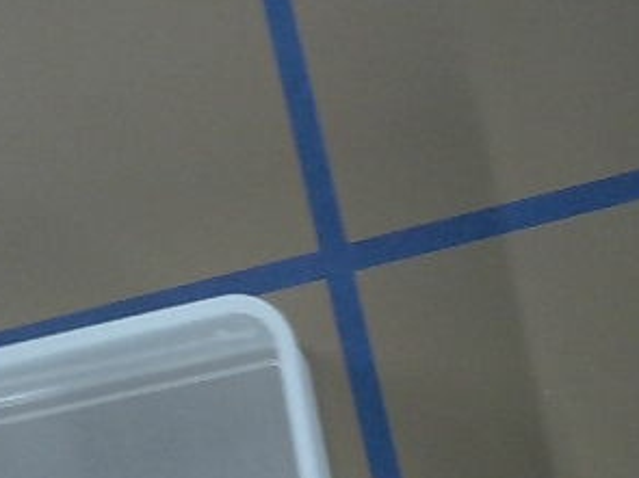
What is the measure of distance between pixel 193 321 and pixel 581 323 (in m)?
0.15

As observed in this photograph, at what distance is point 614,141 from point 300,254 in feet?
0.37

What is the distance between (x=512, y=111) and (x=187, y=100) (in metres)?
0.11

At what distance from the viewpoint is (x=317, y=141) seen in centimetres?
34.6

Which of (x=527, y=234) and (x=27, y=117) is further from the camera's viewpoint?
(x=27, y=117)

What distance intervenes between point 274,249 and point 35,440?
10.4 centimetres

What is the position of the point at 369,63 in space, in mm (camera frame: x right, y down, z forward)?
(17, -59, 347)

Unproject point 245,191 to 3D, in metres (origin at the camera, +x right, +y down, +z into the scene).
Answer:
(-0.025, -0.016, 0.346)

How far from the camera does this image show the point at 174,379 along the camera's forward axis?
33.9 centimetres

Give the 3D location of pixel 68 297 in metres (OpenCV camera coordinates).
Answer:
(-0.086, 0.020, 0.348)

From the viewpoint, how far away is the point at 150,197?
34.9 cm

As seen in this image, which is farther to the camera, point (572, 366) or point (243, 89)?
point (243, 89)

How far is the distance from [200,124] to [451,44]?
0.294ft

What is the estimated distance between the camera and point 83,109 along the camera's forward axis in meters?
0.35

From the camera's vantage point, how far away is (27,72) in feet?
1.18

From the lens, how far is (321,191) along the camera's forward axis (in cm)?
34.4

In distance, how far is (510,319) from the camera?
13.09 inches

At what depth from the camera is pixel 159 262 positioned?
34.6 cm

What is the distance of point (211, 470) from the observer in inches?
13.19

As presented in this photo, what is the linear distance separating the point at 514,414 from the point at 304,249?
89 millimetres
